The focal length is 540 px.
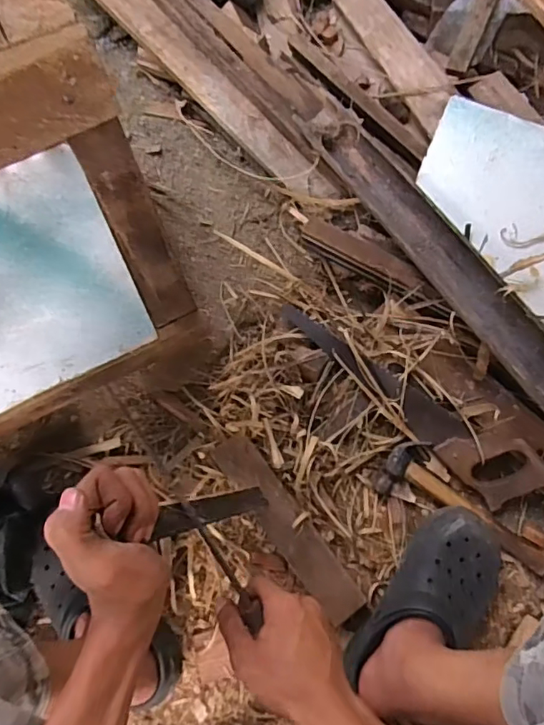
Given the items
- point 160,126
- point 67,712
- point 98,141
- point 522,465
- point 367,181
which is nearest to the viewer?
point 67,712

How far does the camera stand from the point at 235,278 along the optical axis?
859 mm

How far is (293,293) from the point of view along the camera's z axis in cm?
78.7

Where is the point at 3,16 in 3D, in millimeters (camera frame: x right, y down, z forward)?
(-149, -193, 310)

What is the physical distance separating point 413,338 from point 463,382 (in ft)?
0.302

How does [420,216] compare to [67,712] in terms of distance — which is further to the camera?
[420,216]

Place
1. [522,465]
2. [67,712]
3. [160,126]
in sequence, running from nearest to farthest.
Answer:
[67,712], [522,465], [160,126]

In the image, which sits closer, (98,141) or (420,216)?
(98,141)

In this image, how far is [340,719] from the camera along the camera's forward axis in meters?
0.383

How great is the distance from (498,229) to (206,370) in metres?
0.473

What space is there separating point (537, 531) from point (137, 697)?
0.548 m

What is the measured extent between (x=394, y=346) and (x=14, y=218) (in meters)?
0.561

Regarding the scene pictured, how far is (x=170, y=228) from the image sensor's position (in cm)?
89.3

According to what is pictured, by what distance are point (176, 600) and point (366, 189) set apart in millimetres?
630

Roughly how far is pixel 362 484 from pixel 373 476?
1.9 centimetres

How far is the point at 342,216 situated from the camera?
0.836 m

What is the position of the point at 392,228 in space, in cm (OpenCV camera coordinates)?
(16.9, -18.7, 75.1)

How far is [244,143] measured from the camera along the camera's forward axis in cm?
89.0

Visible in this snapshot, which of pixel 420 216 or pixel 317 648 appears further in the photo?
pixel 420 216

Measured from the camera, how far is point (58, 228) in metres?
0.763

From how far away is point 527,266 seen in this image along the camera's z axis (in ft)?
2.382

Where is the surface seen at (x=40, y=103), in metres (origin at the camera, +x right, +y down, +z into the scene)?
(-0.136, -0.153, 0.327)

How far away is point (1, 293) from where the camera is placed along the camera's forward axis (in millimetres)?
754
